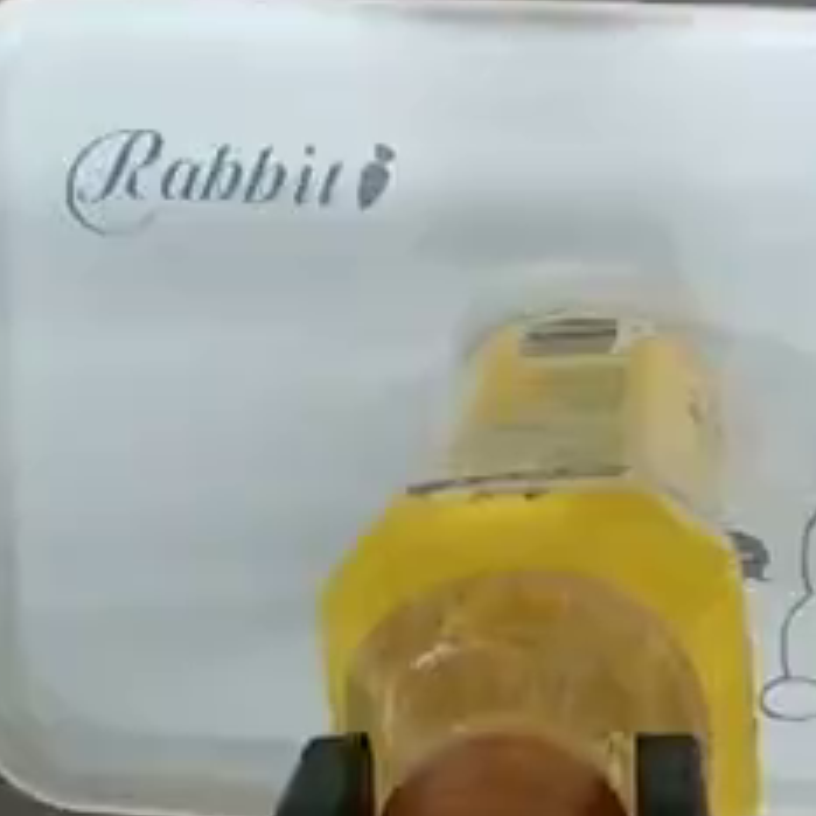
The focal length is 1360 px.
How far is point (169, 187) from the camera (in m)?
0.350
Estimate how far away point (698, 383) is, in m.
0.334
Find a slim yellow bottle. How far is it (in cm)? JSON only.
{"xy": [537, 607], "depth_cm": 16.9}
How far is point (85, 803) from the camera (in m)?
0.376
